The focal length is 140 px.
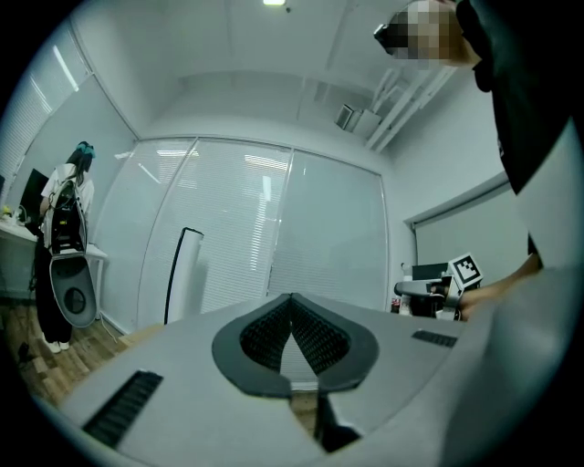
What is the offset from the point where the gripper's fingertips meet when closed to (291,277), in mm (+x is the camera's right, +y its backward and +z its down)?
(-6, -939, 313)

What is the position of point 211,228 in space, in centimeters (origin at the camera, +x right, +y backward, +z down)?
(-65.8, -103.9, -2.3)

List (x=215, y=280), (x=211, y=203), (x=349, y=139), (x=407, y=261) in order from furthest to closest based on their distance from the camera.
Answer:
(x=349, y=139)
(x=407, y=261)
(x=211, y=203)
(x=215, y=280)

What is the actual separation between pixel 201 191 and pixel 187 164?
41.7 cm

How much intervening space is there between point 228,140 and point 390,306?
2417mm

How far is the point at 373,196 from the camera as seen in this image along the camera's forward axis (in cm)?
137.5

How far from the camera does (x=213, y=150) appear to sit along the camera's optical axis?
4.020 feet

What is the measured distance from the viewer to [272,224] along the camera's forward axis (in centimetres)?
112.9

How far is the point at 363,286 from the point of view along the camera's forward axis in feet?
3.65

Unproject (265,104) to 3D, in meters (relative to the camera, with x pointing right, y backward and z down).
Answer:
(-0.353, -1.499, -1.774)

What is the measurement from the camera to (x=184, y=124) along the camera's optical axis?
1.24 metres

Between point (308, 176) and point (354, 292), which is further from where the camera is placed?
point (308, 176)

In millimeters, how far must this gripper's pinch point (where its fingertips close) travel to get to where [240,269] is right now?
1007

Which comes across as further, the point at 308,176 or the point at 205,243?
the point at 308,176

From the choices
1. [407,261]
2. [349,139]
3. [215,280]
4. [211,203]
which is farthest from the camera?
[349,139]

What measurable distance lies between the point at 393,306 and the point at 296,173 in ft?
5.05

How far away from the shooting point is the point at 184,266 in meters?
0.68

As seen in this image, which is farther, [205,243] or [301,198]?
[301,198]

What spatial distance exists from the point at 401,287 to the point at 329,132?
74.99 inches

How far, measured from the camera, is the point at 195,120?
50.39 inches

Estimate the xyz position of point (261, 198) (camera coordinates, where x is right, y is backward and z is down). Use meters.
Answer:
(-0.262, -1.172, -0.289)

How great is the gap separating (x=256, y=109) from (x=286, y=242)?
1.78m

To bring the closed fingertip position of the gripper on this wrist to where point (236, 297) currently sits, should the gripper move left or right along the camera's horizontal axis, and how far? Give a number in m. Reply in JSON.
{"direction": "left", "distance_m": 0.421}

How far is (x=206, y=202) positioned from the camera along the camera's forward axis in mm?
1081

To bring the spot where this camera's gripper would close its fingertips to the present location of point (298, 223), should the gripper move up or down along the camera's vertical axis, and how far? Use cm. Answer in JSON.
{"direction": "up", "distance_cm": 11.7}

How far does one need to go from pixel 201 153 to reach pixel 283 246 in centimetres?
130.5

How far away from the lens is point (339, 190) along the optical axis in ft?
4.32
